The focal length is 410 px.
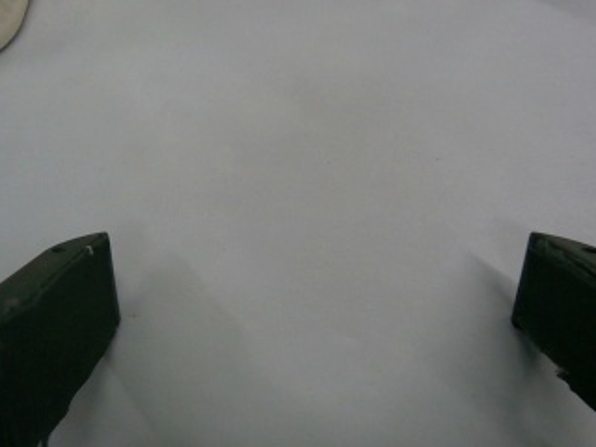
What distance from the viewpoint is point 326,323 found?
0.10 m

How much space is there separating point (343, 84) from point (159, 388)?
10.1 centimetres

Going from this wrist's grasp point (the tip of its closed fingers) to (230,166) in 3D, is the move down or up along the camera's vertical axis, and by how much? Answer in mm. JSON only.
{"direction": "up", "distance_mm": 22}

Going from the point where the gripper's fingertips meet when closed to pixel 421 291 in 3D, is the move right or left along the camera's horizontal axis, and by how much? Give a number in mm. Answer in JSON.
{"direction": "right", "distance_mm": 27}

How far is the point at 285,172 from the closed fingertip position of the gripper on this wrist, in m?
0.02

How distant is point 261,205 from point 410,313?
46 millimetres

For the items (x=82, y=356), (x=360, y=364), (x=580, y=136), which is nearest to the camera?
(x=82, y=356)

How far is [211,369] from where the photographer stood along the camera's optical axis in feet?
0.30

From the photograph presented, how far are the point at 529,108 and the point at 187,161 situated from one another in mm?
105

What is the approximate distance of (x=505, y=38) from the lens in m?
0.14

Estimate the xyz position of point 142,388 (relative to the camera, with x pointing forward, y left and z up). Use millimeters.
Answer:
(88, 34, -36)

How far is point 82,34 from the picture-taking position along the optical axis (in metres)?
0.14

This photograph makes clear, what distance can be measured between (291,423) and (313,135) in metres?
0.08

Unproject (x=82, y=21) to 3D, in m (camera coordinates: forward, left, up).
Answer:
(0.138, 0.076, 0.071)

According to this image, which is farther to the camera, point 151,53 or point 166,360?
point 151,53

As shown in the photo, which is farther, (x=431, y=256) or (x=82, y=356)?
(x=431, y=256)

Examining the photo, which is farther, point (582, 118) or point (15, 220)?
point (582, 118)

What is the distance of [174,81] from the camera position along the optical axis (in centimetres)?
12.7

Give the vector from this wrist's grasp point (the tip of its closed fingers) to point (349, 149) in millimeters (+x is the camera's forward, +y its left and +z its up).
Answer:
(5, -11, 28)

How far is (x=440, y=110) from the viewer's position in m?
0.12

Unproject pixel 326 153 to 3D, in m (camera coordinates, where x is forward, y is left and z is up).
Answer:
(0.117, -0.008, 0.020)

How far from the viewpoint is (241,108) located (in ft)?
0.40

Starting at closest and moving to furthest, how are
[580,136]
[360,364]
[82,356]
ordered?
[82,356]
[360,364]
[580,136]

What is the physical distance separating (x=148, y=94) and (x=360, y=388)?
0.10m

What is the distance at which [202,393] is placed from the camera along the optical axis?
0.09 m

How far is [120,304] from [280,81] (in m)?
0.08

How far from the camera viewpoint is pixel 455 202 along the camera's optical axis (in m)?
0.11
